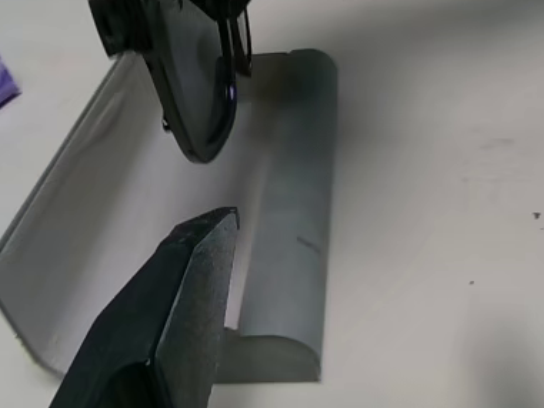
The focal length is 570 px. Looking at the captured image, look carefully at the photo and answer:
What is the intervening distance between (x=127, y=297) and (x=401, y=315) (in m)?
0.11

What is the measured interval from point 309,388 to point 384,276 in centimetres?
4.5

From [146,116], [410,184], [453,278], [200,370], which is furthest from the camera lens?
[146,116]

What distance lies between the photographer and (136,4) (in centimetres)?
12.9

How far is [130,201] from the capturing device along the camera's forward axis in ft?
0.77

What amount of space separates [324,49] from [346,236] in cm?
13.9

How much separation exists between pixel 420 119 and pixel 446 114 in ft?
0.04

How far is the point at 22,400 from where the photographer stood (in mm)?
183

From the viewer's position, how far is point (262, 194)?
191 mm

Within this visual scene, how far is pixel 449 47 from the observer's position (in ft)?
0.91

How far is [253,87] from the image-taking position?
0.788ft

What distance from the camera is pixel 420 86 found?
258 mm

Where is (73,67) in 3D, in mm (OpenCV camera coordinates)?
(-117, -81, 340)

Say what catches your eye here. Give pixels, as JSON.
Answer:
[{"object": "open grey glasses case", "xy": [192, 231]}]

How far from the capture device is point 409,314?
0.17 m

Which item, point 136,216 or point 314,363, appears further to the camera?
point 136,216

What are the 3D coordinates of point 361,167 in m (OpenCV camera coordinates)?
(0.037, -0.015, 0.226)

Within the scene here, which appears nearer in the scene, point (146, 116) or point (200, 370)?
point (200, 370)
